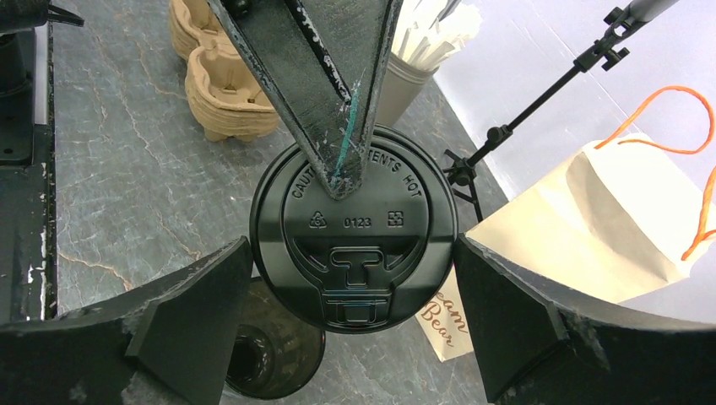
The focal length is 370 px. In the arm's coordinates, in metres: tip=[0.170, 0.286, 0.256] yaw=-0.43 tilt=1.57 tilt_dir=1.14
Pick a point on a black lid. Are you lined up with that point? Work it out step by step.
Black lid: at (354, 253)
Going straight down, the gripper lands at: (352, 244)
Error right in the image: about -0.002 m
Error up in the image: about -0.006 m
Image right, in the arm's axes = (cos(yaw), sin(yaw)) = (cos(-0.43), sin(-0.43)) = (0.909, -0.417)
Image up, in the arm's axes = (-sin(yaw), cos(yaw)) = (0.417, 0.909)
Move = error right * image right + error up * image up = -0.002 * (0.909, -0.417) + (-0.006) * (0.417, 0.909) = (-0.004, -0.005) m
Goal = tip + move = (0.170, 0.286) + (-0.004, -0.005) = (0.166, 0.281) m
Length of the move = sqrt((-0.004)^2 + (-0.005)^2) = 0.006 m
Lined up (within 0.02 m)? 0.006 < 0.02, so yes
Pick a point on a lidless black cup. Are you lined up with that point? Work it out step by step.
Lidless black cup: at (279, 345)
Going straight down, the gripper lands at: (352, 244)
Error right in the image: about 0.044 m (as if seen from straight overhead; perspective puts the point's pixel left of the landing spot)
Error up in the image: about 0.030 m (as if seen from straight overhead; perspective puts the point's pixel below the landing spot)
Image right, in the arm's axes = (cos(yaw), sin(yaw)) = (cos(-0.43), sin(-0.43)) = (0.909, -0.417)
Image up, in the arm's axes = (-sin(yaw), cos(yaw)) = (0.417, 0.909)
Move = error right * image right + error up * image up = 0.044 * (0.909, -0.417) + 0.030 * (0.417, 0.909) = (0.053, 0.009) m
Goal = tip + move = (0.170, 0.286) + (0.053, 0.009) = (0.223, 0.295) m
Length of the move = sqrt(0.053^2 + 0.009^2) = 0.054 m
Lined up (within 0.02 m)? 0.054 >= 0.02, so no
